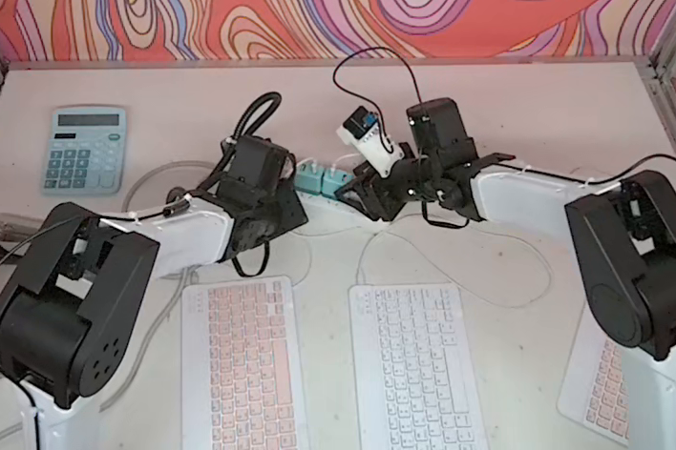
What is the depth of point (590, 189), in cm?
62.7
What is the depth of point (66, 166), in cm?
107.2
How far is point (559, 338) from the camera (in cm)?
91.3
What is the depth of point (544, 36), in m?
1.246
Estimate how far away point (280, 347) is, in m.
0.905
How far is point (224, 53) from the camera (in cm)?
126.1
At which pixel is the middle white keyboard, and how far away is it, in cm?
(419, 398), 86.4 cm
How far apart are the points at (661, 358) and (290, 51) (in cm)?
82.8
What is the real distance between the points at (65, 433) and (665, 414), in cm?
50.2
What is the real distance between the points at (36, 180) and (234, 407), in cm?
46.3
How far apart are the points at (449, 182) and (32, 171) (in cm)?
65.0
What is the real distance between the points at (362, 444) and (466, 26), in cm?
71.1
